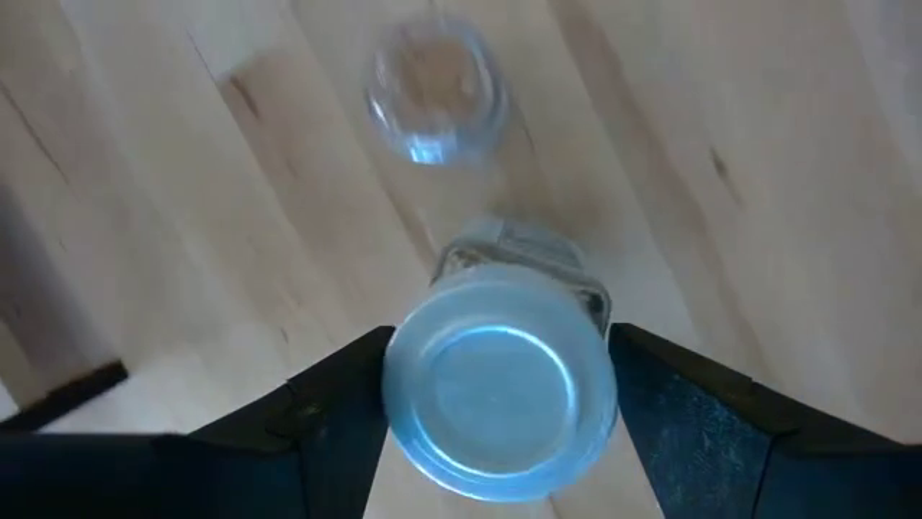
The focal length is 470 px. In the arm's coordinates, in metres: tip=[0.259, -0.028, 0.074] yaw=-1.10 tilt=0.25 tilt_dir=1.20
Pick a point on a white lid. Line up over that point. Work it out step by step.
White lid: pixel (500, 389)
Spot straight below the gripper: (507, 344)
Offset right in the image ≈ 0.000 m
Offset up in the image ≈ 0.001 m
Image right, in the arm's axes = (cos(yaw), sin(yaw)) = (cos(-1.10), sin(-1.10)) = (0.454, -0.891)
Image up, in the arm's axes = (-sin(yaw), cos(yaw)) = (0.891, 0.454)
Move = offset right × image right + offset up × image up = 0.000 × (0.454, -0.891) + 0.001 × (0.891, 0.454) = (0.001, 0.000) m
Goal = tip + move = (0.259, -0.028) + (0.001, 0.000) = (0.260, -0.028) m
Length of the move = √(0.001² + 0.000²) = 0.001 m
Lined up before moving (within 0.02 m)? 0.001 < 0.02, so yes
